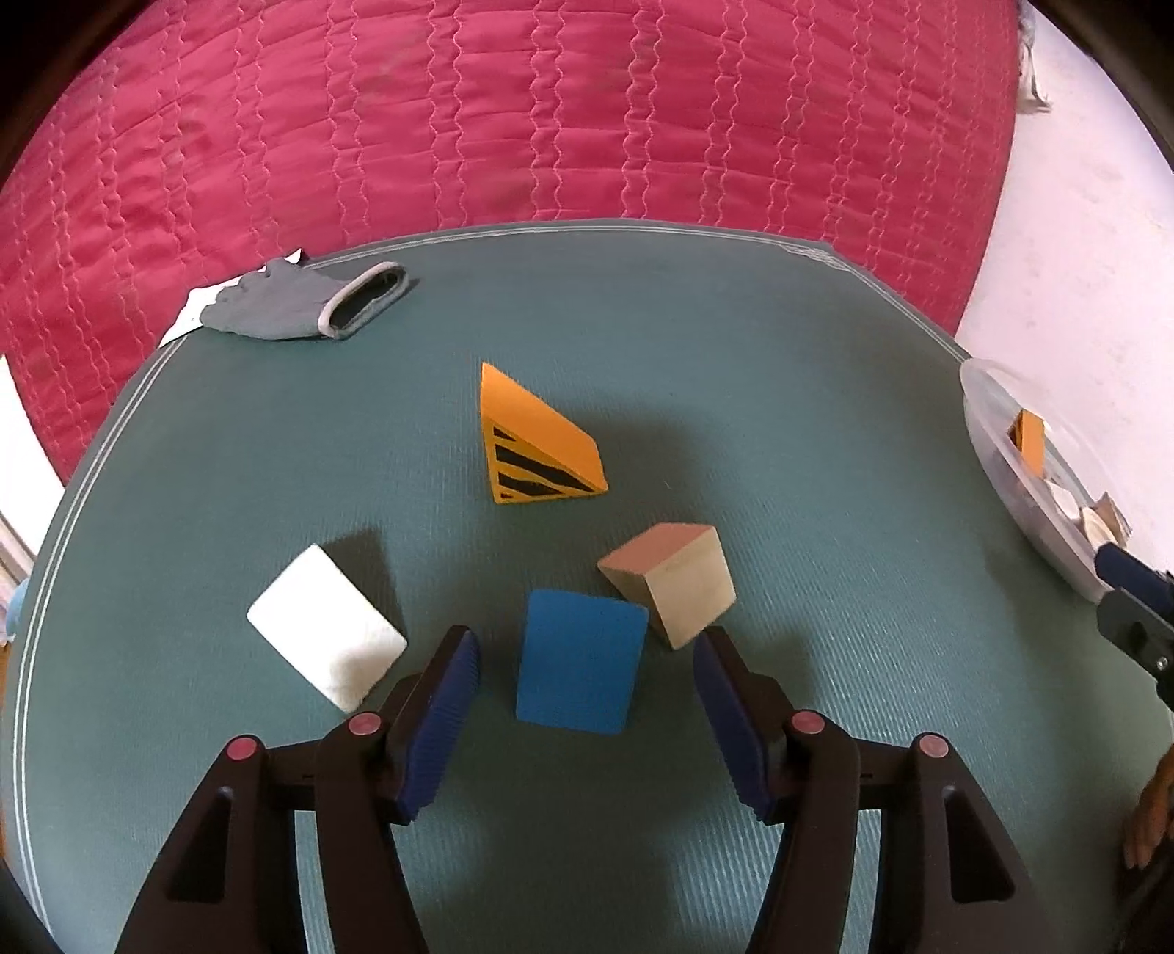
In camera directions, the grey glove at (300, 304) must be moved to the wooden block at (671, 584) by 21.6 cm right, 16.0 cm down and 10.8 cm back.
Pushing the blue block at (580, 664) to the grey glove moves it, in depth from the camera, farther
In this photo, the way the white block at (328, 636) must go, left or right, to reach the blue block at (580, 664) is right.
The white block at (328, 636) is the target; the vertical direction the grey glove needs to travel in the image is down.
toward the grey glove, the camera-relative depth direction for the white block at (328, 636): farther
Vertical direction in the photo, the grey glove to the blue block at (580, 664): down.
